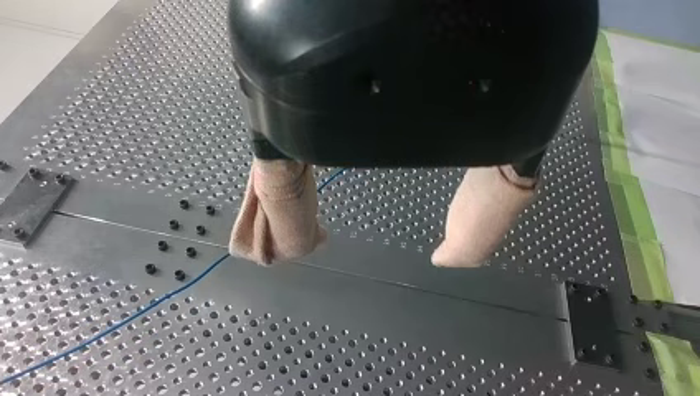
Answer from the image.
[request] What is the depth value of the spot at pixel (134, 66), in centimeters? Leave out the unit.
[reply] 72.0
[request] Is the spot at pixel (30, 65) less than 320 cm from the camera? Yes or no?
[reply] Yes.
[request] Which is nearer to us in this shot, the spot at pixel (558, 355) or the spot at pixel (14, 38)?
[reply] spot at pixel (558, 355)
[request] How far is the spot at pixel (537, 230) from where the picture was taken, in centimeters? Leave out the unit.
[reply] 62.7
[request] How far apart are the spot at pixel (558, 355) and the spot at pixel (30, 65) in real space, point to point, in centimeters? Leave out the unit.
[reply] 183.3
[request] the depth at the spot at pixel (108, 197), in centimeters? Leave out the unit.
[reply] 56.8
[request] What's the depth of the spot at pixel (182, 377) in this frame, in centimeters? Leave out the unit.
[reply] 45.5
